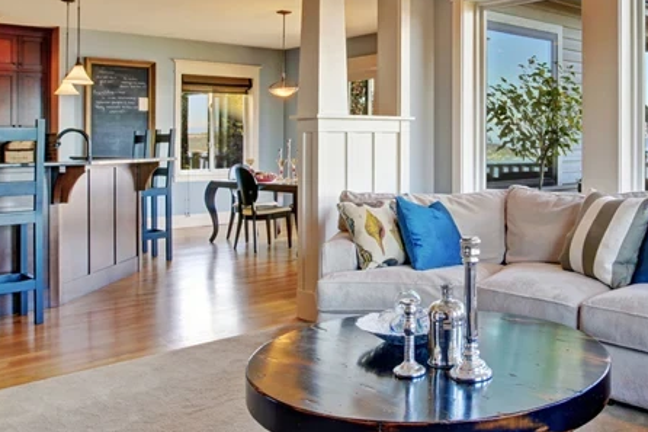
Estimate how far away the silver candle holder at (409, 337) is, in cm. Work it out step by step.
Edge pixels: (414, 293), (409, 379)
Physical size ≈ 26.5 cm
Apparent size = √((414 − 409)² + (379 − 293)²) = 86 px
Focal length ≈ 700 px
Distance from the camera = focal length × physical size / apparent size = 700 × 26.5 / 86 = 215.7 cm
